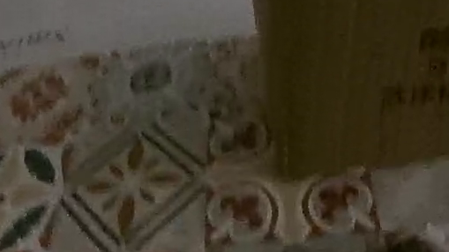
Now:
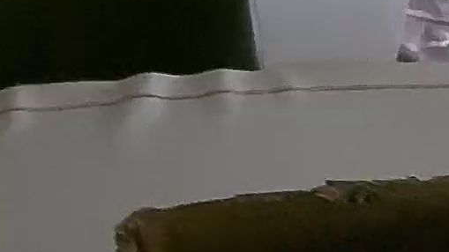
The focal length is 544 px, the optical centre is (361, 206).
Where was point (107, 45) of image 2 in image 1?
out of view
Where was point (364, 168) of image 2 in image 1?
out of view
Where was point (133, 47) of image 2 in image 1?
out of view
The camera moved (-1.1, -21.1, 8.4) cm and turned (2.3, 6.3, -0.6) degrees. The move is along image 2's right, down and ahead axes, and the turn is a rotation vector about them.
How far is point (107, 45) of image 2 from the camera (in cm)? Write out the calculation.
Match in image 1: out of view, so can't triangulate
Estimated depth ≈ 46.8 cm
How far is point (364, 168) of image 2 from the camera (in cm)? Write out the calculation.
Match in image 1: out of view, so can't triangulate
Estimated depth ≈ 43.3 cm
